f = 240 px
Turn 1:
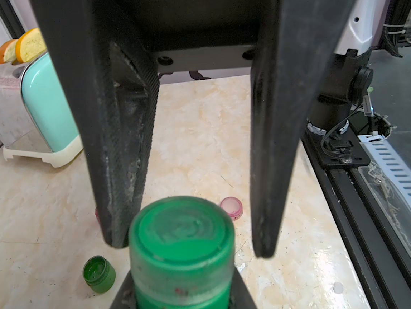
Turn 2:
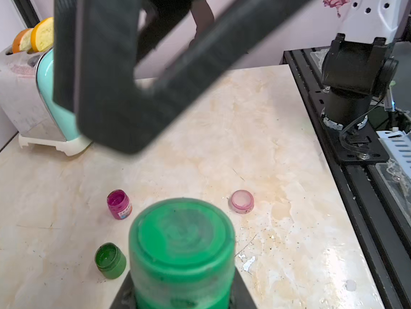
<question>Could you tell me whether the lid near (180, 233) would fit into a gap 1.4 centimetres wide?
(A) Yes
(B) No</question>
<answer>(B)</answer>
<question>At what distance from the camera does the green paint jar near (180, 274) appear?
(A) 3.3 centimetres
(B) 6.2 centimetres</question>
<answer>(B)</answer>
